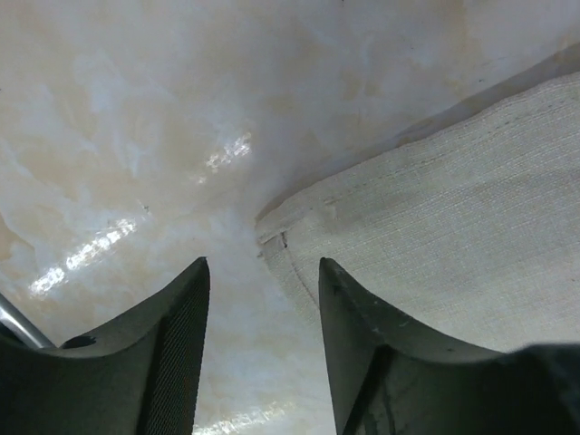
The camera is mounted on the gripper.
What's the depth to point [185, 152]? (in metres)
Roughly 0.159 metres
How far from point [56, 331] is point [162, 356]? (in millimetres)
Roughly 175 millimetres
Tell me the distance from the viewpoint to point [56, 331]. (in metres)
Roughly 0.212 metres
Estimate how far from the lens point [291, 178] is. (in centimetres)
Roughly 15.9 centimetres
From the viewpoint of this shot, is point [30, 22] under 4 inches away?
Nope
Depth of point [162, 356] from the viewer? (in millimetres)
Roughly 78 millimetres
